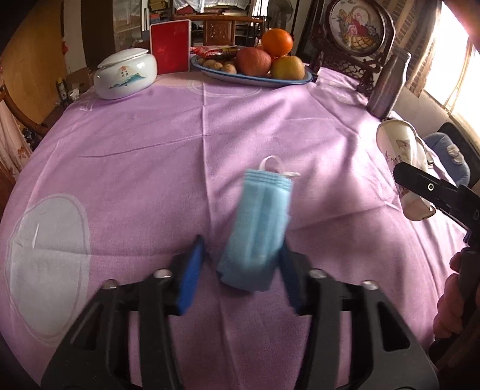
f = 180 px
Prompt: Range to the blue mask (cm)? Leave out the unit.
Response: 10.2

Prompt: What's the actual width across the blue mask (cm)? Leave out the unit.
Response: 3.2

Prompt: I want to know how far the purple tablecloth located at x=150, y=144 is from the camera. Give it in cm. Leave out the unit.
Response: 18.5

